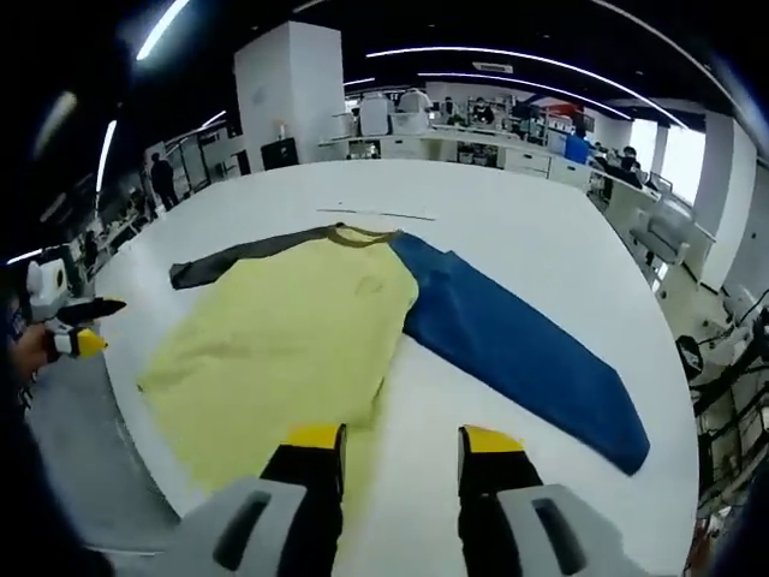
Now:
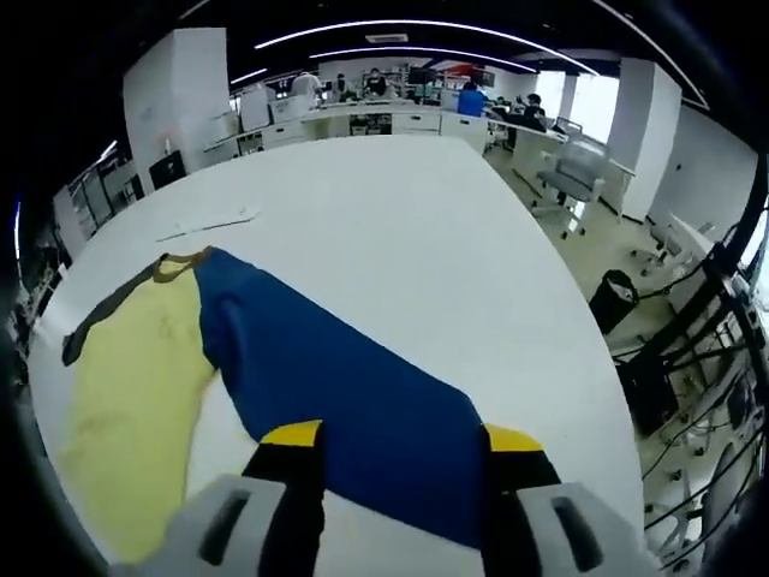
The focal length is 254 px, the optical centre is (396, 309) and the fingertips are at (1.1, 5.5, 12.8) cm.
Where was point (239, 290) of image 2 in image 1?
[450, 273]
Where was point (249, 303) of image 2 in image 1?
[461, 286]
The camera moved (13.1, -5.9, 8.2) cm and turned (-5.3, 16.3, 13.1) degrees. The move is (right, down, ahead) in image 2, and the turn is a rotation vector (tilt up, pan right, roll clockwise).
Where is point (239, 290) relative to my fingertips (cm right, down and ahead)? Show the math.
Same point in image 1: (450, 273)
Lens distortion: too large to triangulate
Estimated depth ~ 23.3 cm
Right of the camera ~ -16.6 cm
Down from the camera ~ -2.0 cm
Offset = (right, down, depth) - fingertips = (-16.6, -2.0, 23.3) - (1.1, 5.5, 12.8) = (-17.7, -7.5, 10.5) cm
Is that point where the fingertips would close? no
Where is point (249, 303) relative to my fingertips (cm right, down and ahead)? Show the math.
Same point in image 1: (461, 286)
Lens distortion: too large to triangulate
Estimated depth ~ 22.1 cm
Right of the camera ~ -14.5 cm
Down from the camera ~ -0.6 cm
Offset = (right, down, depth) - fingertips = (-14.5, -0.6, 22.1) - (1.1, 5.5, 12.8) = (-15.6, -6.1, 9.3) cm
Is that point where the fingertips would close? no
